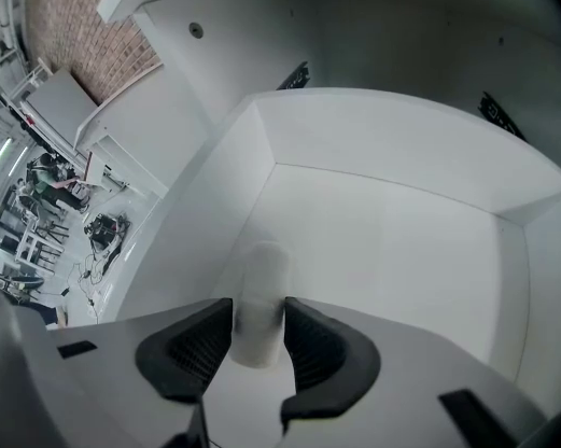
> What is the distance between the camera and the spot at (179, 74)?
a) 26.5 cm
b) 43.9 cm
b)
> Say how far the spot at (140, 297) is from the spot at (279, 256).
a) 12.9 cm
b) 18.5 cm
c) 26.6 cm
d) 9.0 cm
d)
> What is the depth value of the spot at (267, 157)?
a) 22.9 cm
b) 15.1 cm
b)
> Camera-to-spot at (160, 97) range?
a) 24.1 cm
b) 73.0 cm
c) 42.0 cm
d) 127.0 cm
c)
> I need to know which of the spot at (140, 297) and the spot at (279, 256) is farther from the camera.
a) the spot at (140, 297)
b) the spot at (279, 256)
b)
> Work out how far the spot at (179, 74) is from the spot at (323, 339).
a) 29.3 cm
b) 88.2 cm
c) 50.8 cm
b)
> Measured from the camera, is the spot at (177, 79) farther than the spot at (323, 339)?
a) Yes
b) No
a)
